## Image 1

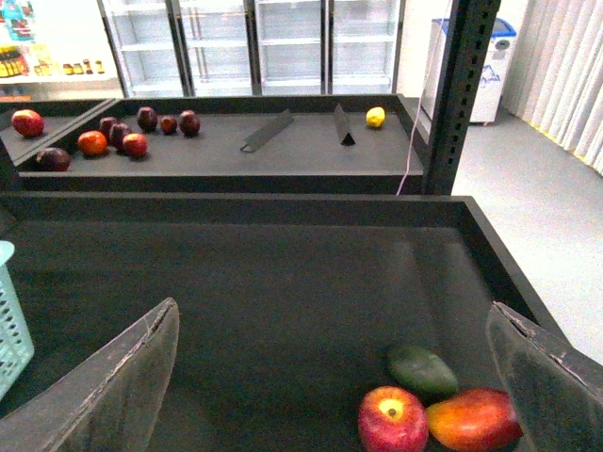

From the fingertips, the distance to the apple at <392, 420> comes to 0.381 m.
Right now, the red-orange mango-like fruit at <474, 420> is 0.430 m from the gripper tips.
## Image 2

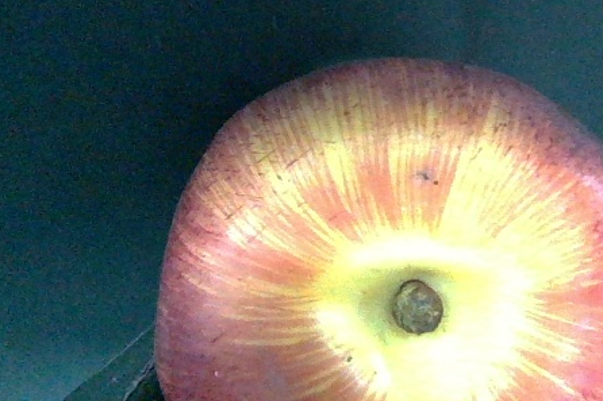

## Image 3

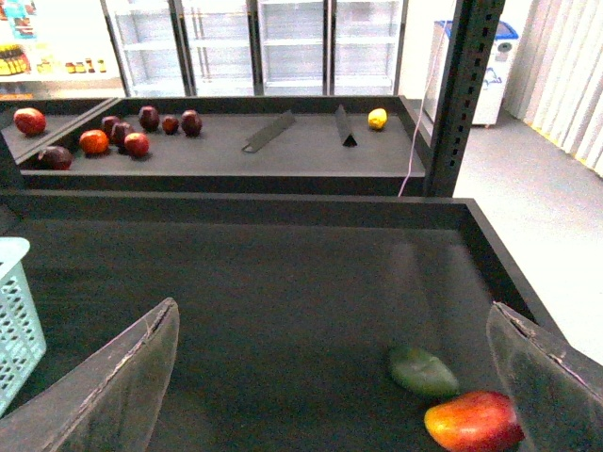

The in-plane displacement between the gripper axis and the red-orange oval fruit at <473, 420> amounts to 0.190 m to the right and 0.336 m down.
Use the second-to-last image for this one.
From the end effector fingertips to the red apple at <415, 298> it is 0.035 m.
